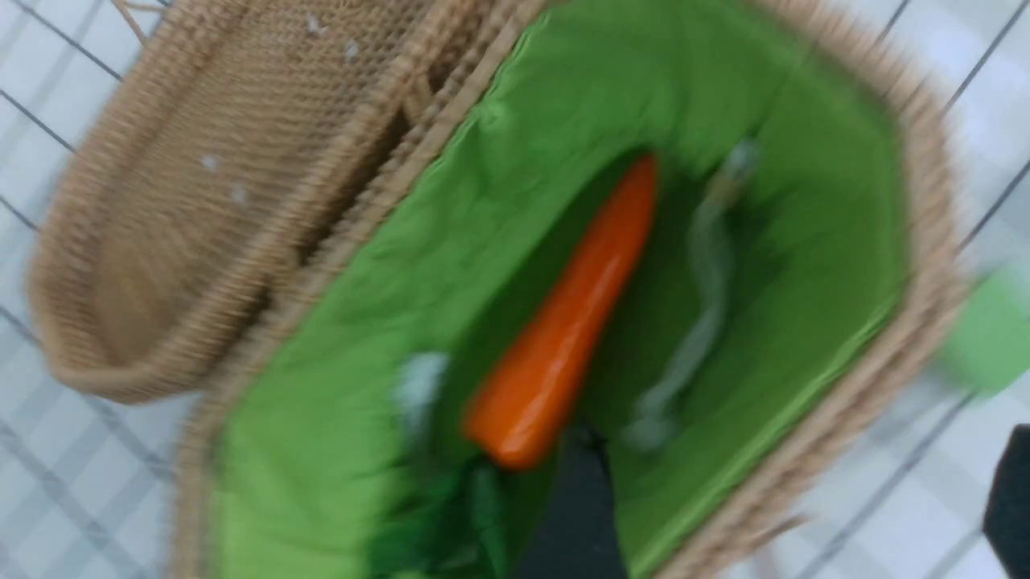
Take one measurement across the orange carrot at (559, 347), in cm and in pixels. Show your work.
Physical size: about 13.3 cm
Edge pixels: (492, 457), (655, 195)
Size in the image = sqrt((655 - 492)^2 + (457 - 195)^2) = 309 px
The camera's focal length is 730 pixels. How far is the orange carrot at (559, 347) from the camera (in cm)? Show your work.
Depth = focal length * physical size / size in the image = 730 * 13.3 / 309 = 31.4 cm
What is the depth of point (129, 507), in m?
0.397
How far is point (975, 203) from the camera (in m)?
0.297
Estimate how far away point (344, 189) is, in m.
0.261
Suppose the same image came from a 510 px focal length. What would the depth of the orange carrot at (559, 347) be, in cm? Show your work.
Depth = focal length * physical size / size in the image = 510 * 13.3 / 309 = 22.0 cm
